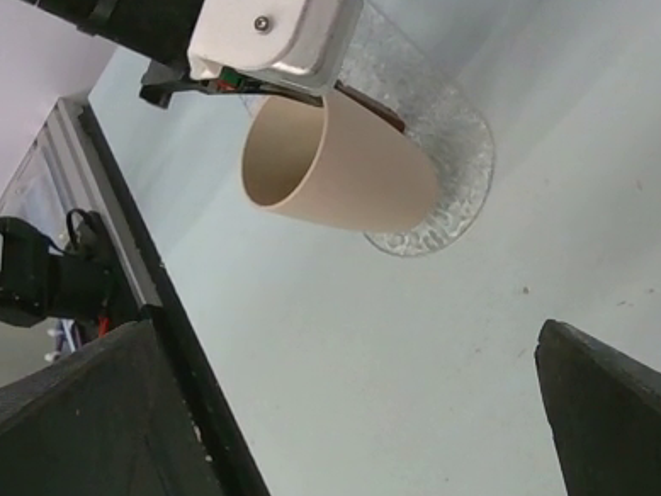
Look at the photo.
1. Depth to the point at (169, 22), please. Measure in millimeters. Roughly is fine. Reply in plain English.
It's about 276 mm away.
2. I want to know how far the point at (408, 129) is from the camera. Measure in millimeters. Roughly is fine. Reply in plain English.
About 474 mm from the camera.
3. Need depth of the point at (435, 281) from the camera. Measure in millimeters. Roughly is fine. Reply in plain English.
Roughly 436 mm.
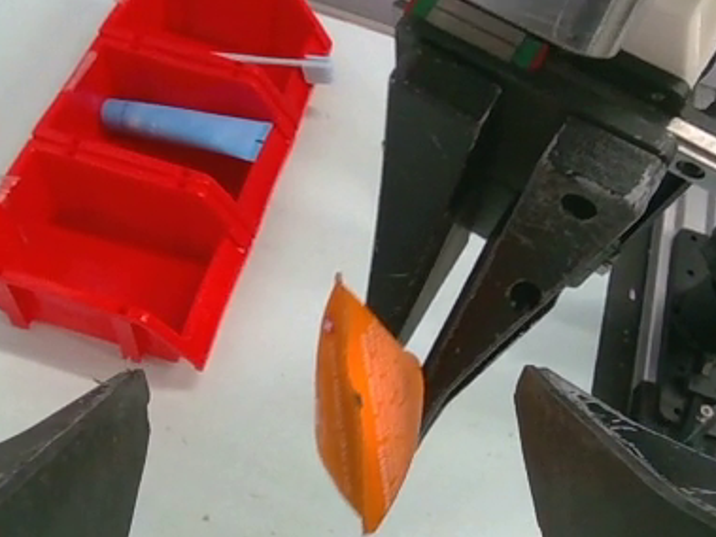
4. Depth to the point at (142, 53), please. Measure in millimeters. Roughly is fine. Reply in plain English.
It's about 618 mm away.
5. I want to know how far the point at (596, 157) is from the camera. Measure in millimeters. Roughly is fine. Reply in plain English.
About 149 mm from the camera.
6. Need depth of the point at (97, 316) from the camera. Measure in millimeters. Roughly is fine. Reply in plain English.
Roughly 515 mm.
